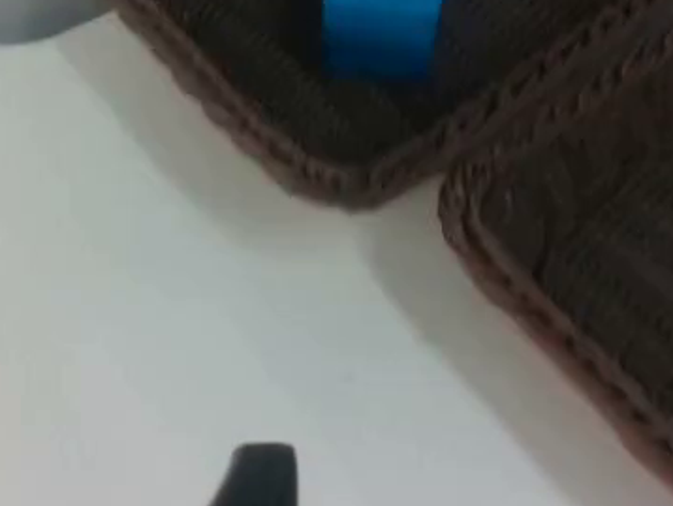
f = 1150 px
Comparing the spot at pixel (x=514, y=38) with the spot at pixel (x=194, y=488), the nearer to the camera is the spot at pixel (x=194, y=488).
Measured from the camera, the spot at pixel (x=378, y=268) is 0.499 meters away.
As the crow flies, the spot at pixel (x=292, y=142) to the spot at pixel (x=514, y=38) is 0.146 meters.
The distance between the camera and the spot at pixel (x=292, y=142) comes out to 0.444 meters.
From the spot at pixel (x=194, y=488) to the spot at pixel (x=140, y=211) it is 0.128 meters.
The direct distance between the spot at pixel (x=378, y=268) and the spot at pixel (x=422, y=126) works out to 0.066 meters.
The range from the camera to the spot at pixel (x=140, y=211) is 0.512 meters.
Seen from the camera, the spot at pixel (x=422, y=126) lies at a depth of 0.509 meters.
